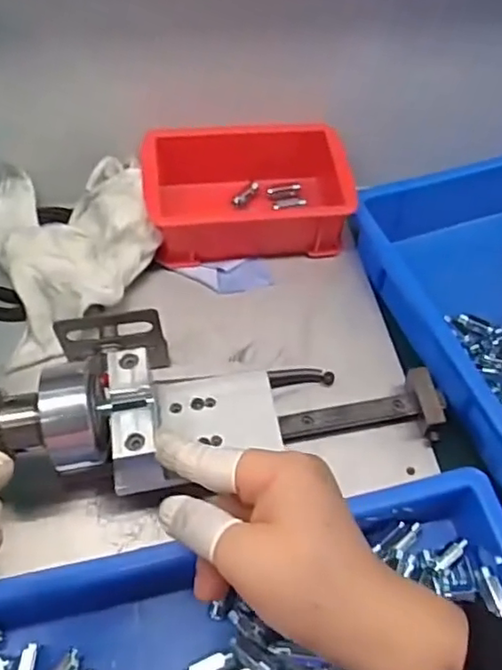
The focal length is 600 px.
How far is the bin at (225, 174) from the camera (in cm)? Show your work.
Edge pixels: (145, 202), (357, 188)
Real size ≈ 16.6 cm
Size in pixels = √((357 - 145)² + (202 - 188)²) = 212 px
Depth = focal length × real size / size in pixels = 600 × 16.6 / 212 = 47.0 cm
